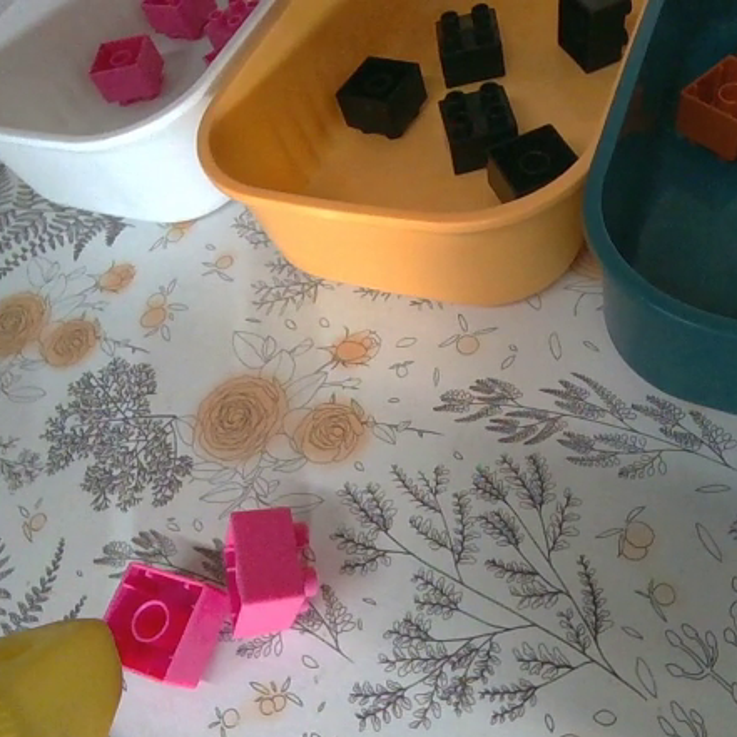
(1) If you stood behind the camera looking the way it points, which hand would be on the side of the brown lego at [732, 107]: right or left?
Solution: right
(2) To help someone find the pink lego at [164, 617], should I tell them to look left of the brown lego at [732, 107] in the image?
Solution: yes
